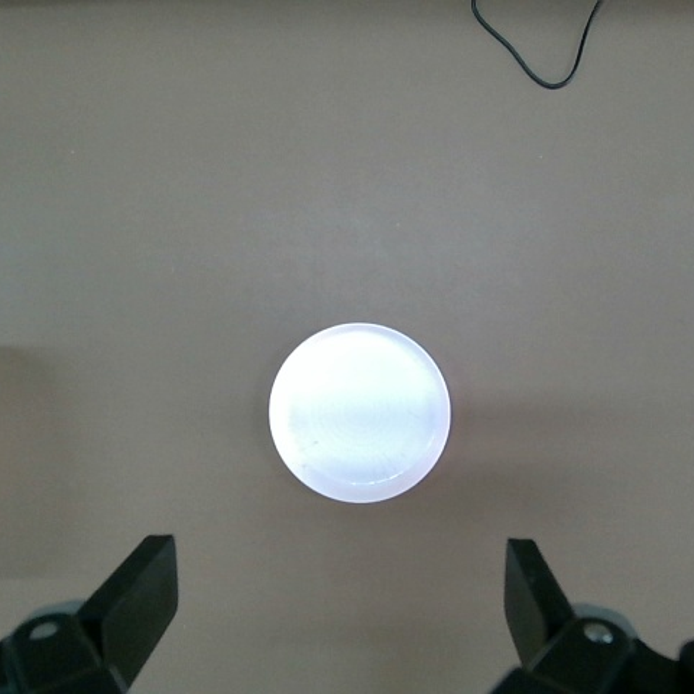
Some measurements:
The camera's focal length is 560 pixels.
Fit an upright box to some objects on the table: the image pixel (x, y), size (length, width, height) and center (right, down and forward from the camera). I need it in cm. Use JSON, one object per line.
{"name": "white object", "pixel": [359, 412], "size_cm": [18.0, 17.9, 1.6], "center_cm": [1.3, 6.9, 58.2]}

